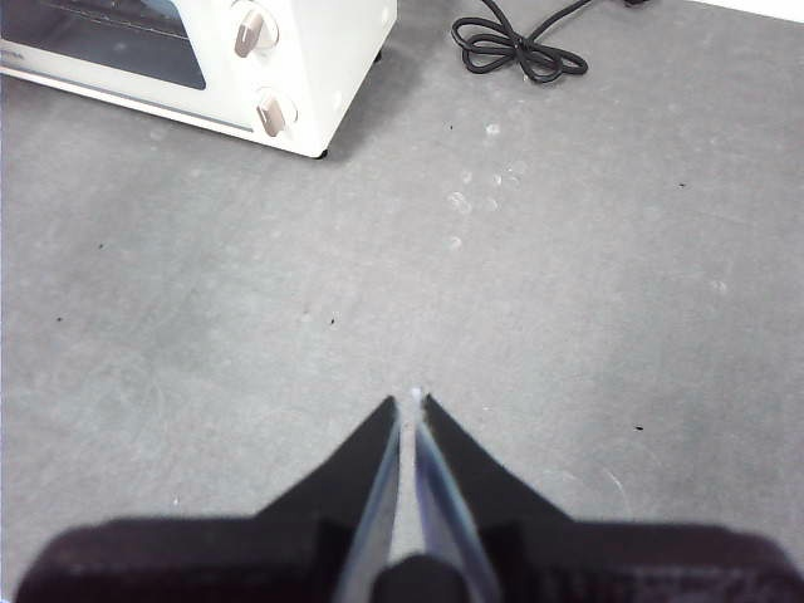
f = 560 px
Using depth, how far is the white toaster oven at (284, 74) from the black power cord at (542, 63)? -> 29.4 centimeters
